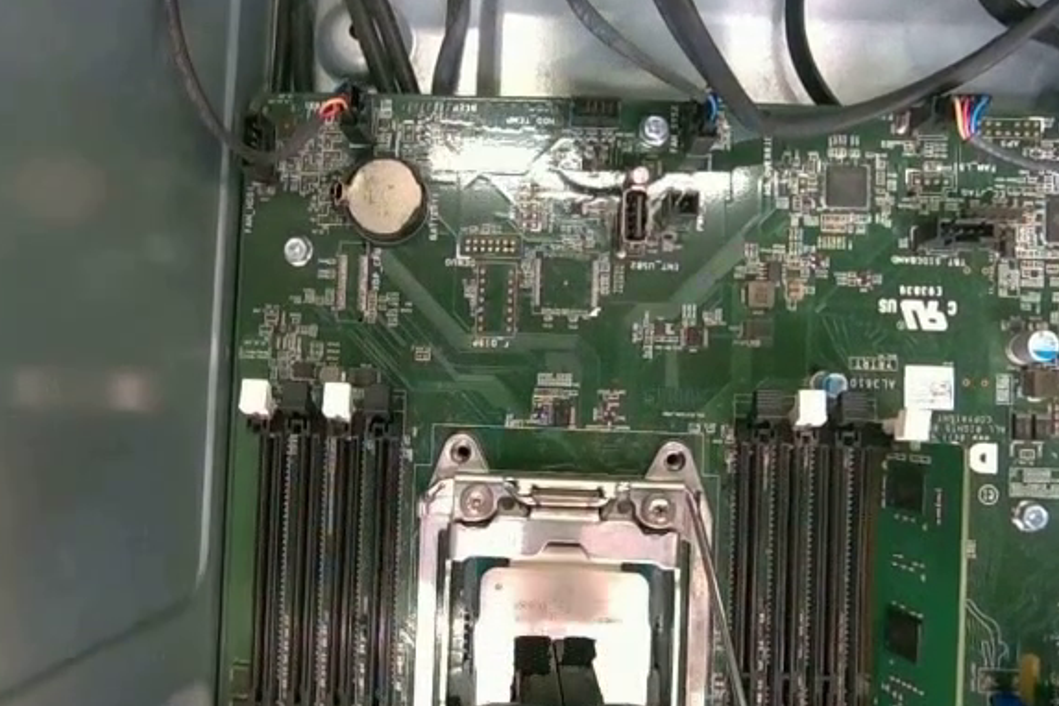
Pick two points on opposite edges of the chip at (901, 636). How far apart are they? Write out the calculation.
Actual span ~ 1.1 cm
Endpoints: (900, 657), (904, 611)
Apparent span = sqrt((904 - 900)**2 + (657 - 611)**2) = 46 px
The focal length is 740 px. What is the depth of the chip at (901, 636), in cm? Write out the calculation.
Depth = focal length * actual span / apparent span = 740 * 1.1 / 46 = 17.7 cm
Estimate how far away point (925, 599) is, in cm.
16.5
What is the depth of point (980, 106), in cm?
17.5
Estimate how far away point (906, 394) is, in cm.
19.1
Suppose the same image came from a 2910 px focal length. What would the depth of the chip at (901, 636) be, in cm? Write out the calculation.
Depth = focal length * actual span / apparent span = 2910 * 1.1 / 46 = 69.6 cm
